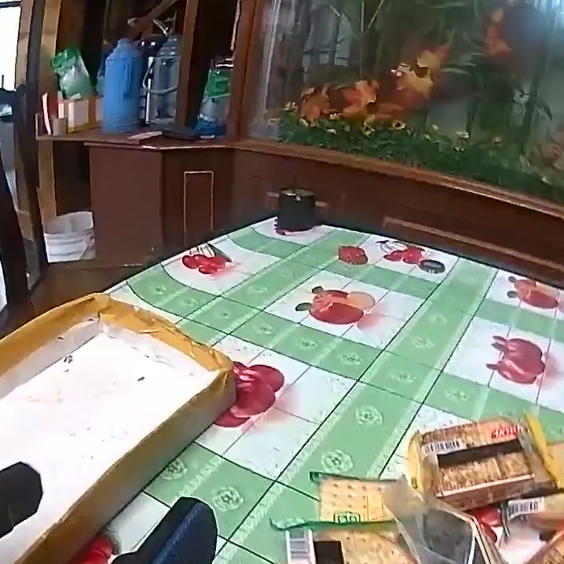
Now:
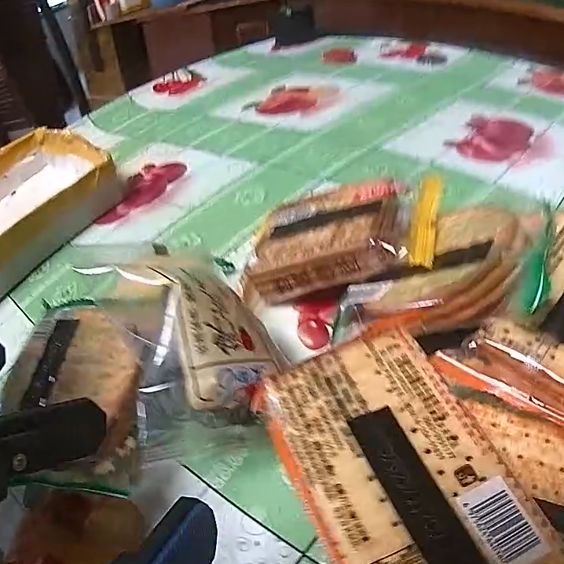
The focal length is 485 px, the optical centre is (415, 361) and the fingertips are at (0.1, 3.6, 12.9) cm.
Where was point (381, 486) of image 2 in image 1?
out of view
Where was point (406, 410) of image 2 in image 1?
out of view
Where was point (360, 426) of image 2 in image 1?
out of view
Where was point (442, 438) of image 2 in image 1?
out of view
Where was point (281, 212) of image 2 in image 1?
[430, 441]
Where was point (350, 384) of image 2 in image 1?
out of view
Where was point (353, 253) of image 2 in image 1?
[520, 482]
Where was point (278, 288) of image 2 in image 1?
[461, 504]
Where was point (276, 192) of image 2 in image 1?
[390, 414]
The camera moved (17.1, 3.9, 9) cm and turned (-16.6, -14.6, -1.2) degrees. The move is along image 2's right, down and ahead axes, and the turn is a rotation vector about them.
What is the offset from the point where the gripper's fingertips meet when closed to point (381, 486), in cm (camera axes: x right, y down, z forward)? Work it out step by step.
Match in image 1: out of view, so can't triangulate
Depth ≈ 13.2 cm
Right of the camera = (x - centre x) * depth / focal length = (381 - 415) * 13.2 / 485 = -0.9 cm
Down from the camera = (y - centre y) * depth / focal length = (486 - 361) * 13.2 / 485 = 3.4 cm
Offset = (right, down, depth) - fingertips = (-0.9, 3.4, 13.2) - (0.1, 3.6, 12.9) = (-1.0, -0.2, 0.3) cm
Between the fingers? yes
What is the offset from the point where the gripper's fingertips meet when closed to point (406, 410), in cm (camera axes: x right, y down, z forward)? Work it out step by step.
Match in image 1: out of view, so can't triangulate
Depth ≈ 14.8 cm
Right of the camera = (x - centre x) * depth / focal length = (406 - 415) * 14.8 / 485 = -0.3 cm
Down from the camera = (y - centre y) * depth / focal length = (410 - 361) * 14.8 / 485 = 1.5 cm
Offset = (right, down, depth) - fingertips = (-0.3, 1.5, 14.8) - (0.1, 3.6, 12.9) = (-0.4, -2.1, 1.9) cm
Between the fingers? no
